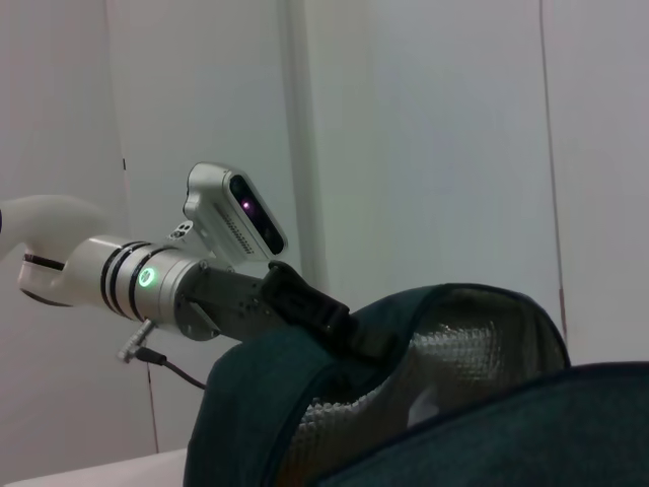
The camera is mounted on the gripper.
Out of the pale wall at (456, 152) and the spot at pixel (631, 223), which is closer in? The spot at pixel (631, 223)
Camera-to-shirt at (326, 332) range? This photo doesn't show any shirt.
In terms of distance to the camera, which is greater: the spot at pixel (369, 136) or the spot at pixel (122, 190)? The spot at pixel (122, 190)
